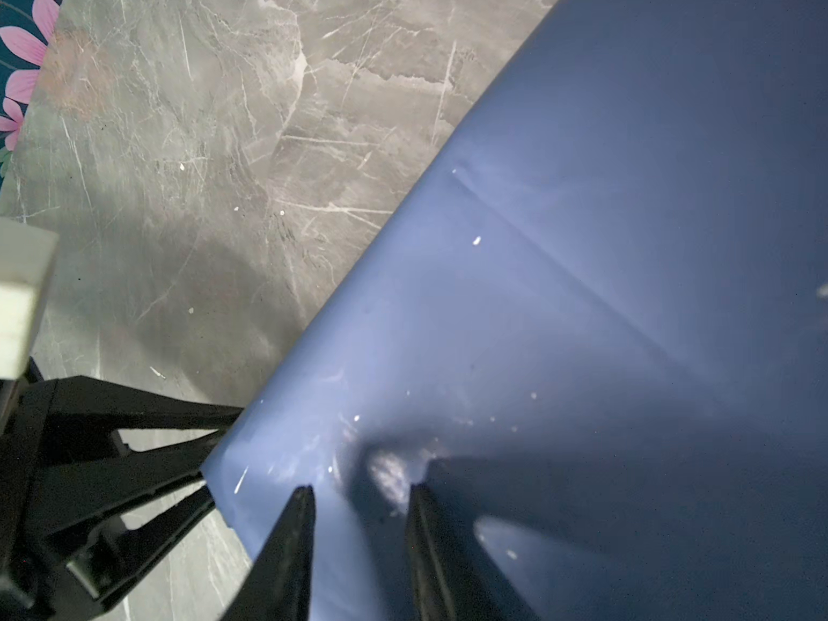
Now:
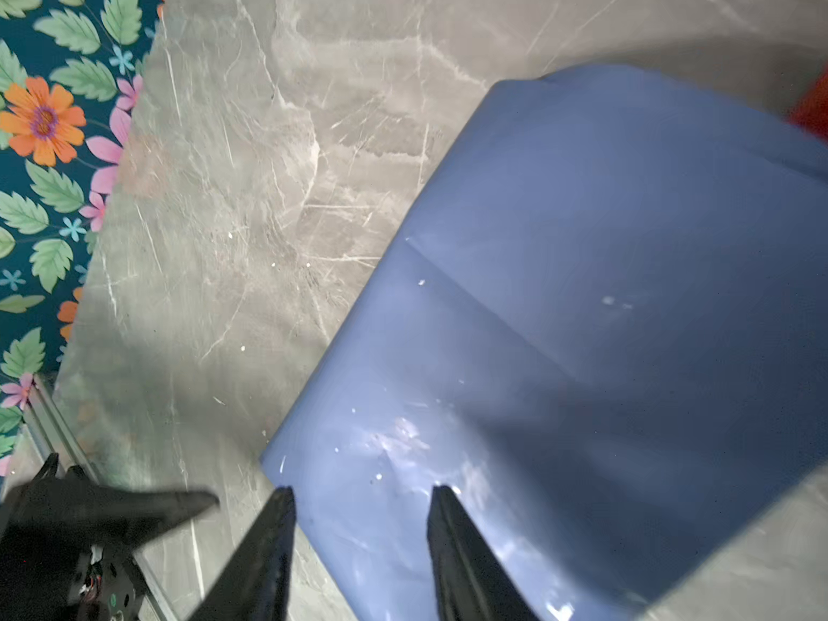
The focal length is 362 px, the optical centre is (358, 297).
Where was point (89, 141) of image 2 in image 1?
[2, 31]
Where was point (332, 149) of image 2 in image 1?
[324, 65]
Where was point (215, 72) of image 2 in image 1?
out of view
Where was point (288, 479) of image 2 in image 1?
[247, 502]
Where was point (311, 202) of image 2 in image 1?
[291, 132]
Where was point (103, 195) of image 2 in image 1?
[22, 104]
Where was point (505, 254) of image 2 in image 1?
[623, 201]
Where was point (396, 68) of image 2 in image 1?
out of view
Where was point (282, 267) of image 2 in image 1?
[248, 212]
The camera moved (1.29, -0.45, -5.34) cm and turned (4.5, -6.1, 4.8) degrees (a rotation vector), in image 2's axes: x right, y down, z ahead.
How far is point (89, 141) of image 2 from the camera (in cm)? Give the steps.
In image 1: (2, 31)
Lens distortion: small, but non-square pixels can throw off triangulation
Estimated depth ~ 54.8 cm
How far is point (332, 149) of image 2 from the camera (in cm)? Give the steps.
In image 1: (324, 65)
Lens distortion: small, but non-square pixels can throw off triangulation
Estimated depth ~ 28.8 cm
